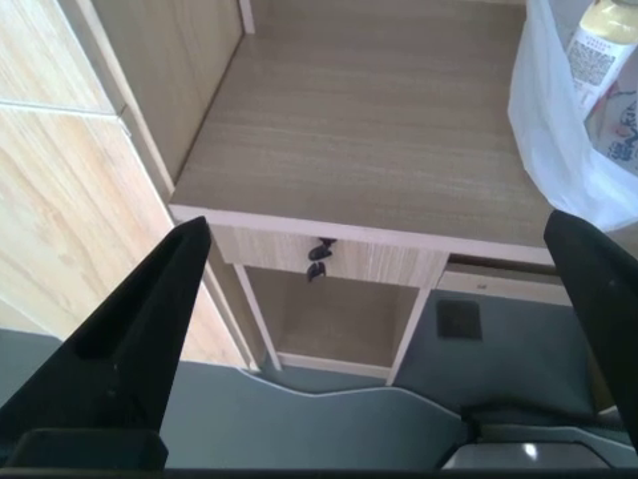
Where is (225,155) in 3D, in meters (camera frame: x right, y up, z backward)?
(-0.109, 0.099, -0.525)

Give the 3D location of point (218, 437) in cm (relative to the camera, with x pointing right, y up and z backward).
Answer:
(-23.4, -46.5, -103.1)

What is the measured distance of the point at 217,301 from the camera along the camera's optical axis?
73.5 cm

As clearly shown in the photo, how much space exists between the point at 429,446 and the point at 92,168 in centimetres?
91.6

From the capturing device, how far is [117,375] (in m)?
0.082

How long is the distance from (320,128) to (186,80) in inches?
6.48

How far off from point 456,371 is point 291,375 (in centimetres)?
41.6

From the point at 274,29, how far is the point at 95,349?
67.7 cm

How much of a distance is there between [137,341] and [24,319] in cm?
112.1

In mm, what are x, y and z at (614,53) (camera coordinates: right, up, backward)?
(311, 195, -450)

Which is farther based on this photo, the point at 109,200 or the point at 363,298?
the point at 363,298

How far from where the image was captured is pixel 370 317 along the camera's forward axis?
41.07 inches

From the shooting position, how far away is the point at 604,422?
39.99 inches

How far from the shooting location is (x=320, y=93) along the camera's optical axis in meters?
0.589

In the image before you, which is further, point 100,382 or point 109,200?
point 109,200

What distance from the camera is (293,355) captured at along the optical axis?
3.292 feet

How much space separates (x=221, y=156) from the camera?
0.525m

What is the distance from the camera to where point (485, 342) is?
1132 millimetres

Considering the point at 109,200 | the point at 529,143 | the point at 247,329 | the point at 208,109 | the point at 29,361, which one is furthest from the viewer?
the point at 29,361

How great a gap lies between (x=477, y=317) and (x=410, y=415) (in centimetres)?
32.2

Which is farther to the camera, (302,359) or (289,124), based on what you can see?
(302,359)

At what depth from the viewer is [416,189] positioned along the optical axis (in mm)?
494

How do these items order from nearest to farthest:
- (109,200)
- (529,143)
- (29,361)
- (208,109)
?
(529,143) < (109,200) < (208,109) < (29,361)
